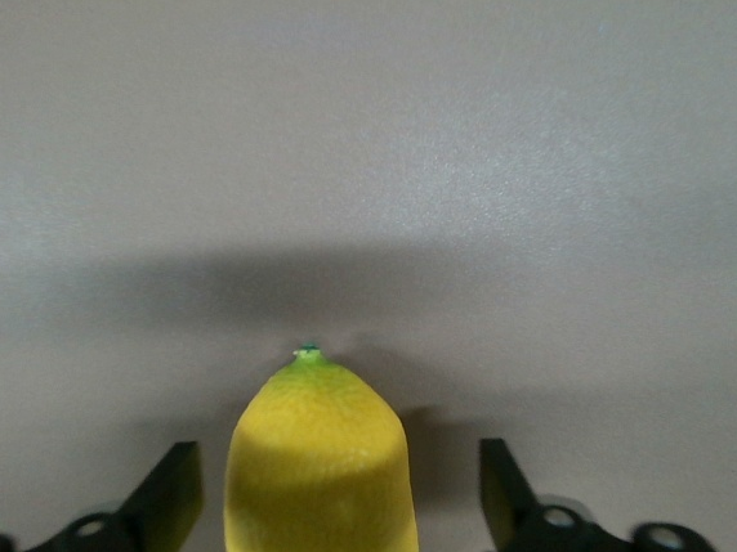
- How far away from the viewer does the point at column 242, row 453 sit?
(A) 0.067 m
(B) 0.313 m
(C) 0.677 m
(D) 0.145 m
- D
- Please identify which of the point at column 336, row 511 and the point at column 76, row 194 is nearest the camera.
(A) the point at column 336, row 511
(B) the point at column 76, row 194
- A
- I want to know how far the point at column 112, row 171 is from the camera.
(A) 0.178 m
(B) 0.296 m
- A
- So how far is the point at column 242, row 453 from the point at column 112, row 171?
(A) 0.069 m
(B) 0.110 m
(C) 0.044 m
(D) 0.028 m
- B
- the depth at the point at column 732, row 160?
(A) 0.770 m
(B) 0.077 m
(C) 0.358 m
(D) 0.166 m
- D
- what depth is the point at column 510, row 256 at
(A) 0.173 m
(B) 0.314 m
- A
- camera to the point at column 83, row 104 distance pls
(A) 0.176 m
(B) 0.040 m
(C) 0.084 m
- A
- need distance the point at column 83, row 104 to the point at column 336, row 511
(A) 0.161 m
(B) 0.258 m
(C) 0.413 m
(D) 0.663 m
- A
